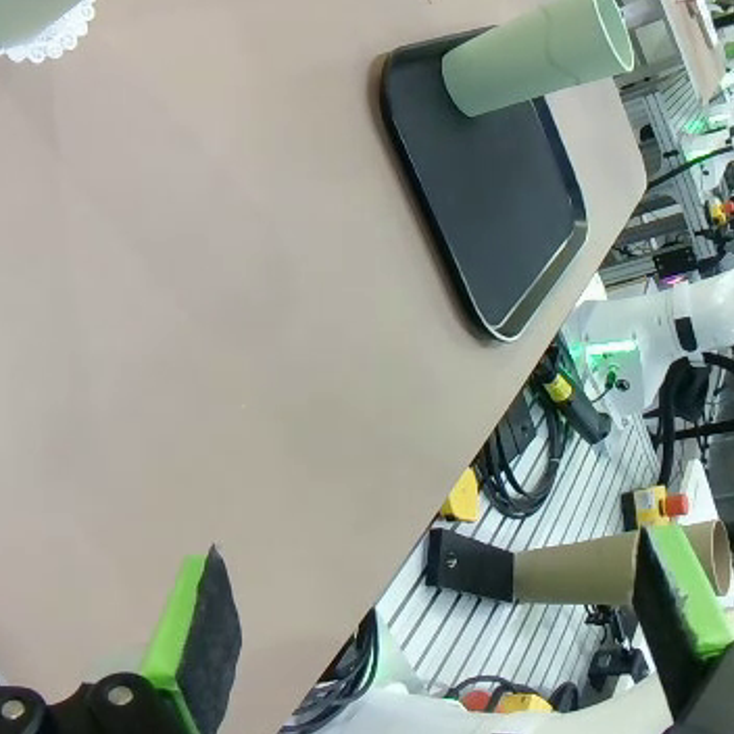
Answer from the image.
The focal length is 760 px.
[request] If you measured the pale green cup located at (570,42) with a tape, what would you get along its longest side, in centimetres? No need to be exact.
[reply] 17 centimetres
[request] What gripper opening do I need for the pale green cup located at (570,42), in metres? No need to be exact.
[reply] 0.07 metres
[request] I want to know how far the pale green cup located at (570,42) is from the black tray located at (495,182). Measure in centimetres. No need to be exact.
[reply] 17 centimetres
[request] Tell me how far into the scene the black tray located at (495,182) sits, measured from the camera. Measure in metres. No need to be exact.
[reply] 0.71 metres
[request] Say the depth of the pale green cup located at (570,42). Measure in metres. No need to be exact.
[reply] 0.58 metres
